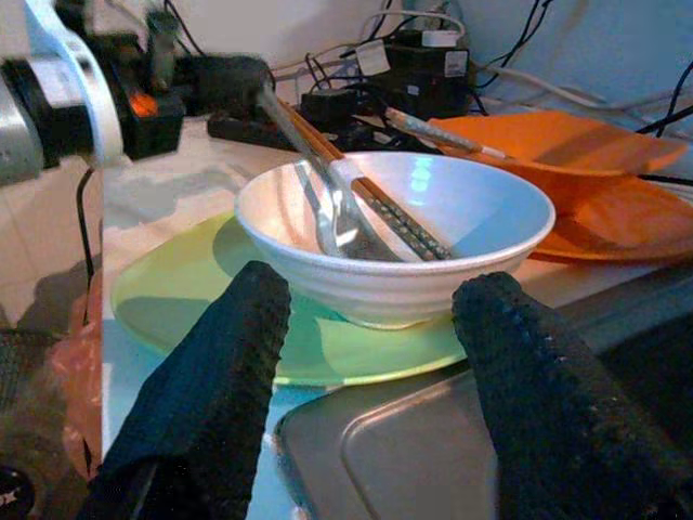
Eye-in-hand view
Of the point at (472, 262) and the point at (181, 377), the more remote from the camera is the point at (472, 262).
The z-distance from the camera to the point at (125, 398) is 19.6 centimeters.
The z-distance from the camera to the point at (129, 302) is 24.1 centimeters.
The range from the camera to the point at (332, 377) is 18.7 centimeters.
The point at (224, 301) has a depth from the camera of 8.4 centimeters.
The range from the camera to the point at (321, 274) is 17.2 centimeters.
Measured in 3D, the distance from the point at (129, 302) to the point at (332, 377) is 13.0 centimeters.
